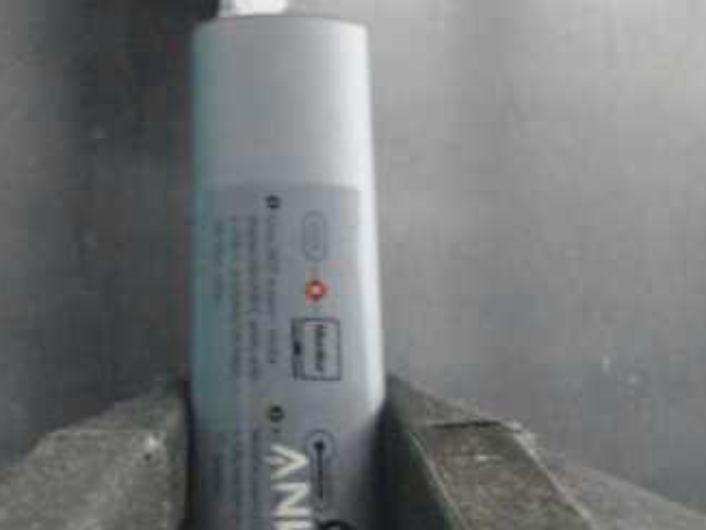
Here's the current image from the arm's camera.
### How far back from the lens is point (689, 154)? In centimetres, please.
20.1 centimeters

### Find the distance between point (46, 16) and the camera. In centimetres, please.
18.5 centimeters

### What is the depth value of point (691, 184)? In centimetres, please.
20.0 centimeters

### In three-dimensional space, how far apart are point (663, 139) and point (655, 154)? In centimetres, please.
0.3 centimeters

